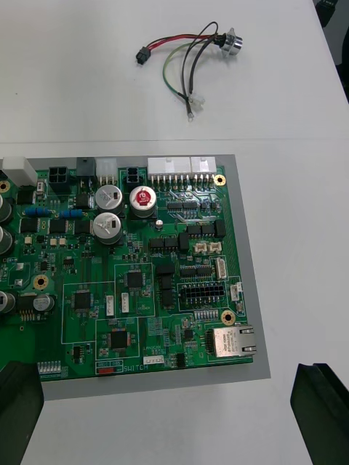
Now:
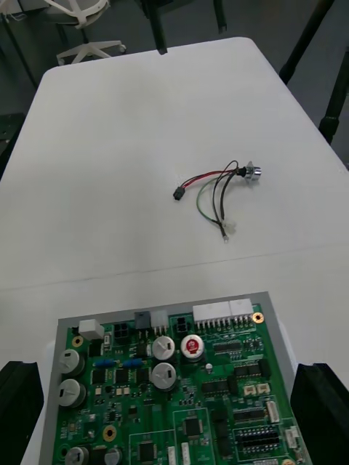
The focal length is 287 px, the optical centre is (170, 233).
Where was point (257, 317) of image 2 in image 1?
[219, 180]
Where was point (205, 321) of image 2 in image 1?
[160, 176]
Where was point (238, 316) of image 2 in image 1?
[198, 174]
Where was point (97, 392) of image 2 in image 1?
[26, 241]
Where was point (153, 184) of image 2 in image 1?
[112, 39]
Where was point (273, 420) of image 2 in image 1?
[220, 276]
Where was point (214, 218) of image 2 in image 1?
[181, 91]
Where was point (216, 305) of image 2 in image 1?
[175, 159]
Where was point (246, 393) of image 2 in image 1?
[196, 250]
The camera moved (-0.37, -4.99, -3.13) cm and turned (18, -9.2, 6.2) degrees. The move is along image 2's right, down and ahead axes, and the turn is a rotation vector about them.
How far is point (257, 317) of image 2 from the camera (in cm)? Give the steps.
In image 1: (219, 180)
Lens distortion: small
Without the rotation = (219, 180) rotated by (-18, 9.2, -6.2) degrees = (266, 263)
Shift in y = 263 − 317 = -54 px
Pixels from centre = 263 − 233 = 30 px
Depth = (focal length × move down − pixels from centre × move ahead) ÷ shift = (287 × (-4.99) − 30 × (-3.13)) ÷ (-54) = (-1432.13 − (-93.9)) ÷ (-54) = -1338.23 ÷ (-54) = 24.8 cm
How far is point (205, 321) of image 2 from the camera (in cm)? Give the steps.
In image 1: (160, 176)
Lens distortion: small
Without the rotation = (160, 176) rotated by (-18, 9.2, -6.2) degrees = (205, 266)
Shift in y = 266 − 321 = -55 px
Pixels from centre = 266 − 233 = 33 px
Depth = (focal length × move down − pixels from centre × move ahead) ÷ shift = (287 × (-4.99) − 33 × (-3.13)) ÷ (-55) = (-1432.13 − (-103.29)) ÷ (-55) = -1328.84 ÷ (-55) = 24.2 cm
